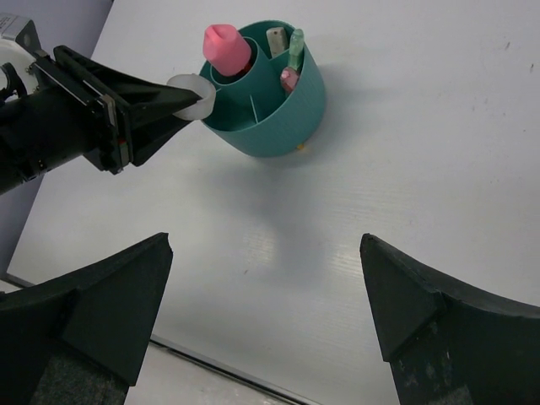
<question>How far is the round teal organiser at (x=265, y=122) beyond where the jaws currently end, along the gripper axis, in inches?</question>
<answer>Around 7.9 inches.</answer>
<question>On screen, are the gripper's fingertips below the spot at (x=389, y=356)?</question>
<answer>No.</answer>
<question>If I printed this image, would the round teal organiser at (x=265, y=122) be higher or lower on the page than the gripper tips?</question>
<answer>Higher.</answer>
